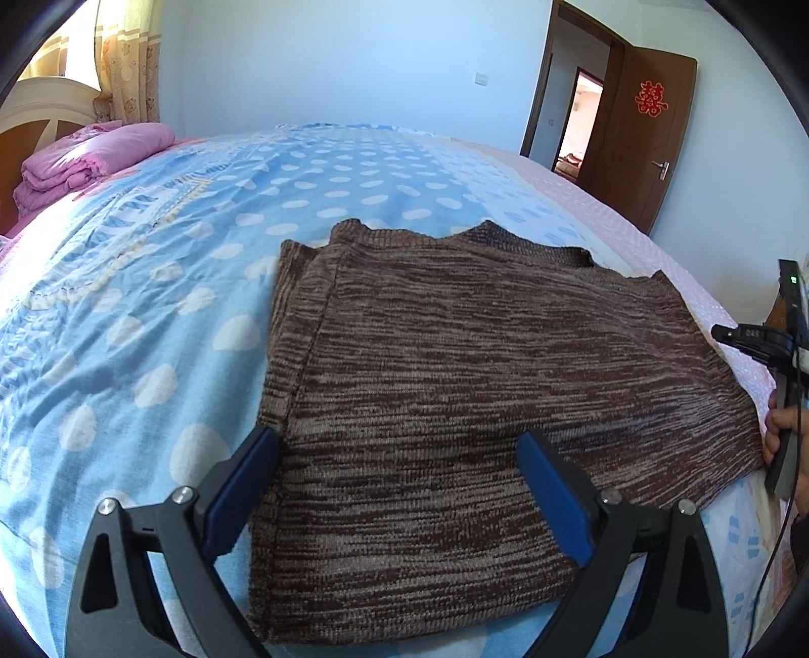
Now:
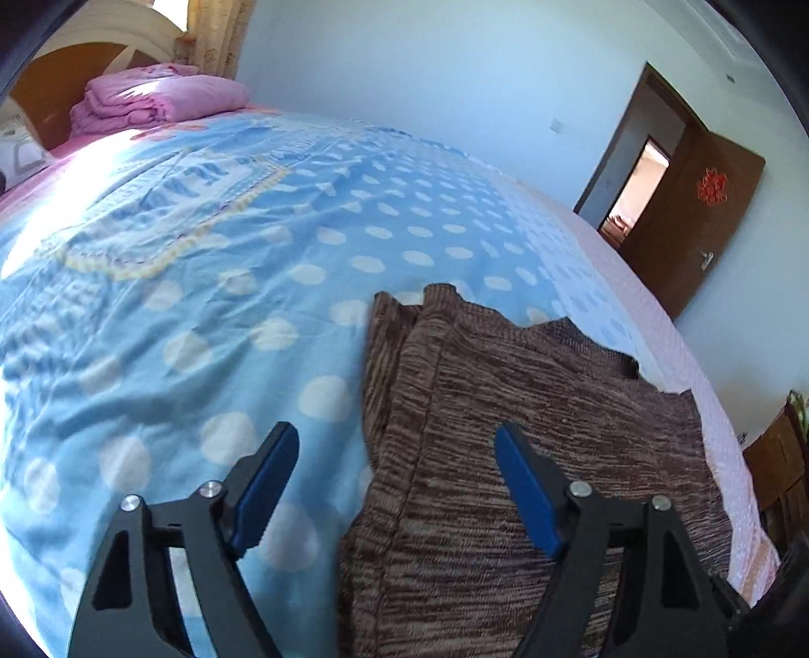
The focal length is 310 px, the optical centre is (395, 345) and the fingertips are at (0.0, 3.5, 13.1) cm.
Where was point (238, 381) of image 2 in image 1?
[166, 342]
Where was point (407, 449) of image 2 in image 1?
[295, 351]
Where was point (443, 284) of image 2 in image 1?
[346, 220]
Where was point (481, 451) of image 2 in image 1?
[386, 342]
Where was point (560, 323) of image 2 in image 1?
[482, 227]
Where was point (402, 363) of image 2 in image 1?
[299, 285]
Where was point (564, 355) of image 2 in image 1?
[486, 250]
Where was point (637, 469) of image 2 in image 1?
[605, 341]
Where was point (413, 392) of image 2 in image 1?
[307, 304]
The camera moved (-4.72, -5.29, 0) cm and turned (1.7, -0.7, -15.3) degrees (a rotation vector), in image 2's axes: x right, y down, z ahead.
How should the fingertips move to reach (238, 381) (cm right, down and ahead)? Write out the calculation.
Match in image 1: (166, 342)
Lens distortion: too large to triangulate
Depth by eye ≈ 14.8 cm
Right of the camera ≈ -8.3 cm
Down from the camera ≈ 1.9 cm
Offset = (right, down, depth) − fingertips = (-8.3, 1.9, 14.8) − (0.0, 3.5, 13.1) = (-8.3, -1.6, 1.7) cm
Between the fingers? no
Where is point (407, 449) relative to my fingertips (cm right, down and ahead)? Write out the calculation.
Match in image 1: (295, 351)
Lens distortion: small
Without the rotation = (295, 351) rotated by (-1.7, 0.7, 15.3) degrees = (300, 334)
Disparity in y = 334 − 449 = -115 px
Pixels from centre = 334 − 345 = -11 px
Depth = (focal length × move down − pixels from centre × move ahead) / disparity = (310 × (-5.29) − (-11) × 0) / (-115) = (-1639.9 − 0) / (-115) = -1639.9 / (-115) = 14.3 cm
Right of the camera ≈ 0.5 cm
Down from the camera ≈ 5.0 cm
Offset = (right, down, depth) − fingertips = (0.5, 5.0, 14.3) − (0.0, 3.5, 13.1) = (0.5, 1.5, 1.2) cm
Between the fingers? maybe
